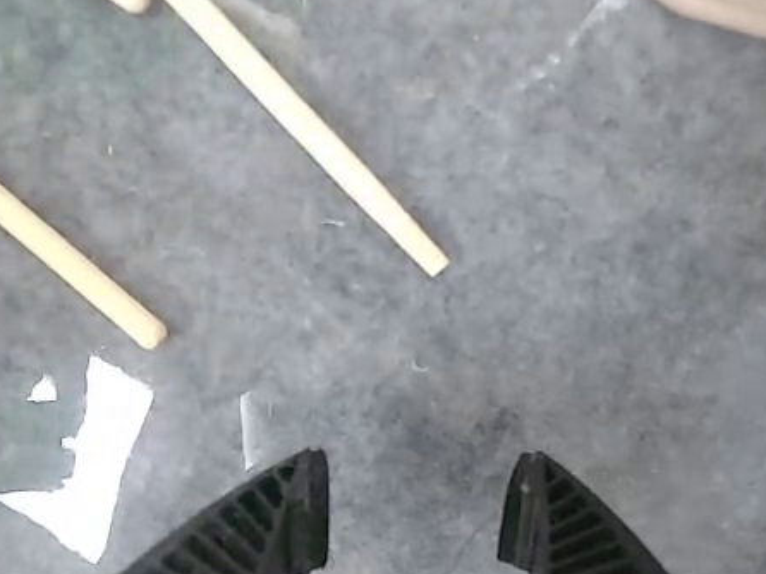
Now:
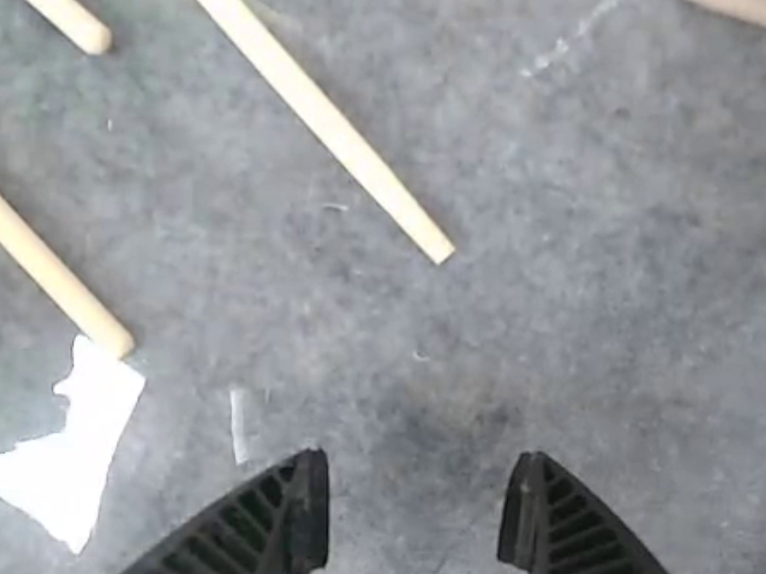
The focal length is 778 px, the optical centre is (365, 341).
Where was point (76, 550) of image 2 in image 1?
[89, 562]
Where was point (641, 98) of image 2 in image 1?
[629, 108]
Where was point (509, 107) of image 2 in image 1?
[499, 121]
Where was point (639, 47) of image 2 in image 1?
[625, 58]
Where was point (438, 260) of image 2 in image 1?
[433, 273]
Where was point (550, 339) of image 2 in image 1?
[547, 347]
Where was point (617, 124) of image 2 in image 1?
[606, 134]
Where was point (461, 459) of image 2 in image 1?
[462, 468]
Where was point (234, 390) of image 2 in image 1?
[238, 404]
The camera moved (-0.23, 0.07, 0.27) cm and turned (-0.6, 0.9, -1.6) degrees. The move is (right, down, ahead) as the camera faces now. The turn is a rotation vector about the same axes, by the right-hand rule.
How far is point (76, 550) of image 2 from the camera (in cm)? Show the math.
In image 1: (89, 562)
Lens distortion: small
With the camera's turn undone = (89, 562) rotated by (0.6, -0.9, 1.6) degrees = (70, 546)
Disparity in x = 70 − 76 = -6 px, too small to triangulate
Estimated depth ≈ 15.6 cm
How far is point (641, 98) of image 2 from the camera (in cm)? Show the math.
In image 1: (629, 108)
Lens distortion: small
With the camera's turn undone = (629, 108) rotated by (0.6, -0.9, 1.6) degrees = (623, 108)
Disparity in x = 623 − 641 = -18 px
Pixels from centre = 623 − 365 = 258 px
Depth = (focal length × move right − pixels from centre × move ahead) / disparity = (778 × (-0.23) − 258 × 0.27) / (-18) = (-178.94 − 69.66) / (-18) = -248.6 / (-18) = 13.8 cm
